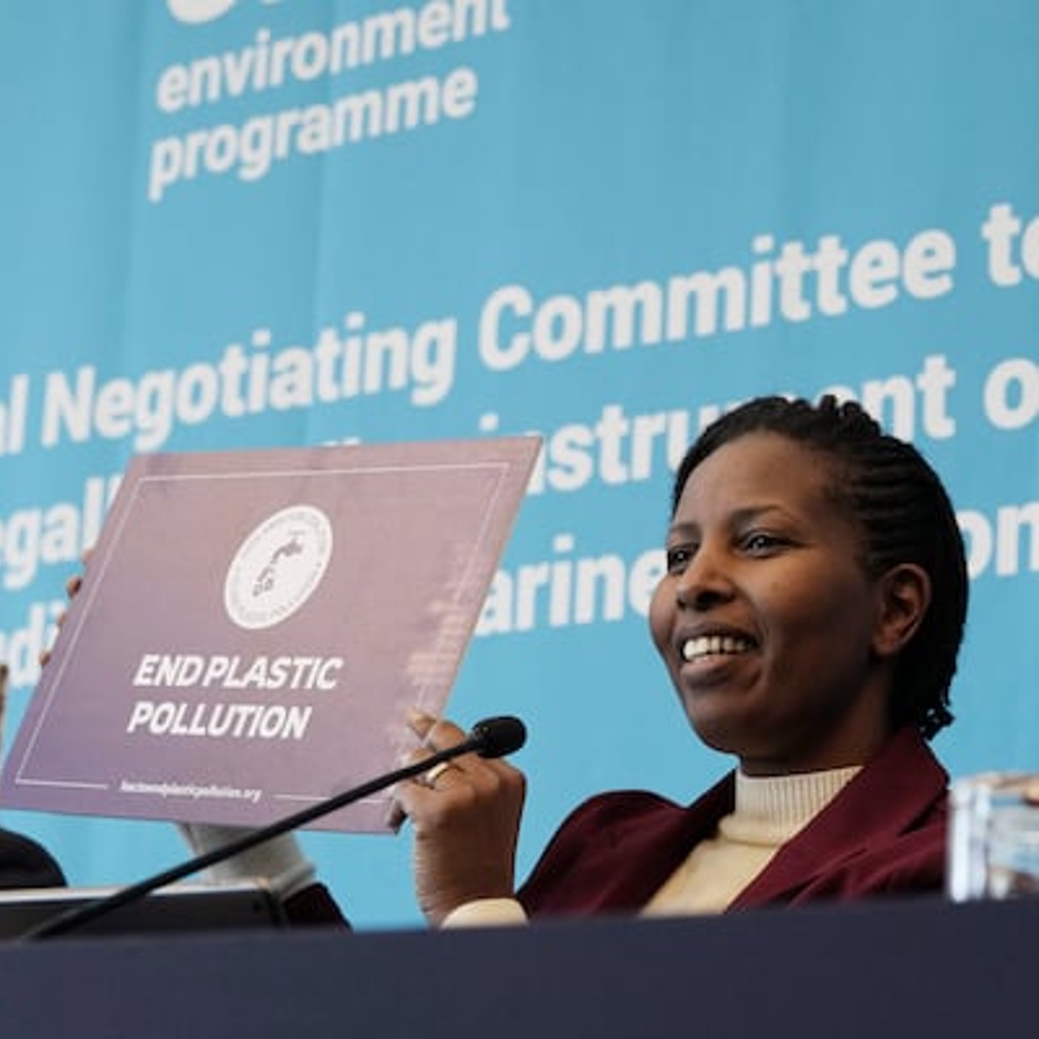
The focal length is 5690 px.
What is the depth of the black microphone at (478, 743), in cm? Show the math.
Opposite edges: (27, 934), (527, 730)
True span parallel to the image plane ≈ 32.5 cm
Span in pixels = √((527 - 27)² + (934 - 730)²) = 540 px
Distance from the camera = focal length × true span / span in pixels = 5690 × 32.5 / 540 = 342.5 cm
